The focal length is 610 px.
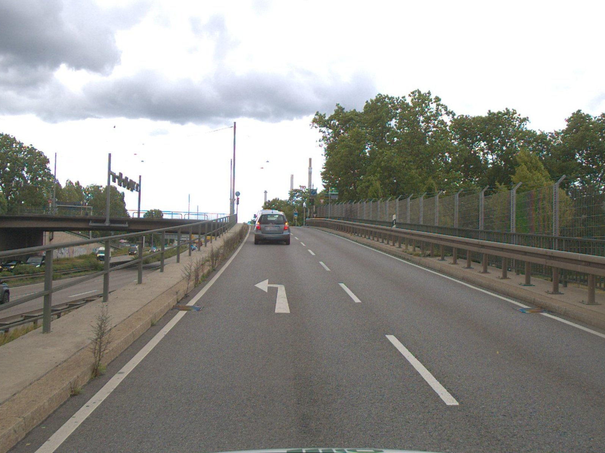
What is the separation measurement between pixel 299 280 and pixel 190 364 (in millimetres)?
8274

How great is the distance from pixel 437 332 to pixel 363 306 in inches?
96.2

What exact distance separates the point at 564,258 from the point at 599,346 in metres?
4.04

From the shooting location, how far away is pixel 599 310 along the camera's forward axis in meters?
9.77

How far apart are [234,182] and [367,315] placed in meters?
65.6

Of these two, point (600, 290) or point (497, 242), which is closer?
point (600, 290)

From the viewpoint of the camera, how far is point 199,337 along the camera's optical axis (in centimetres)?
801

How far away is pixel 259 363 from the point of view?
656 cm

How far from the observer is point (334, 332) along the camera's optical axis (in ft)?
28.0

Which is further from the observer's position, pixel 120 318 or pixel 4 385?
pixel 120 318

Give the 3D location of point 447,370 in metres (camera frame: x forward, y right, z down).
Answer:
(6.40, 1.52, 1.44)

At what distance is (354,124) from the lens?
63392mm

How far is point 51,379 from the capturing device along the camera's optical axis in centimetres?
542

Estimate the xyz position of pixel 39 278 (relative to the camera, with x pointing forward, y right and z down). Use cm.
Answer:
(5136, -2212, 414)

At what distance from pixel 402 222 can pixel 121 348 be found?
24.4 metres

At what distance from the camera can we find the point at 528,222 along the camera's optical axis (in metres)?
18.2

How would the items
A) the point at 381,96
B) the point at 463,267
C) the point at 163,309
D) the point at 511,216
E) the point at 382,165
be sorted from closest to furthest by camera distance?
the point at 163,309, the point at 463,267, the point at 511,216, the point at 382,165, the point at 381,96

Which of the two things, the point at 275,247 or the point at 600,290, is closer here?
the point at 600,290

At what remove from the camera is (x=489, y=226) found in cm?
1829

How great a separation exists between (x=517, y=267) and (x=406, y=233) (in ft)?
31.8

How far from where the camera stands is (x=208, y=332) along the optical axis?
841 centimetres

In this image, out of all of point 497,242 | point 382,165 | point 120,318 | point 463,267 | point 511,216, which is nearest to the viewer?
point 120,318

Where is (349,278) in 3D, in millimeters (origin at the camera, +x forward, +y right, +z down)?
(15626, 1208, 1263)
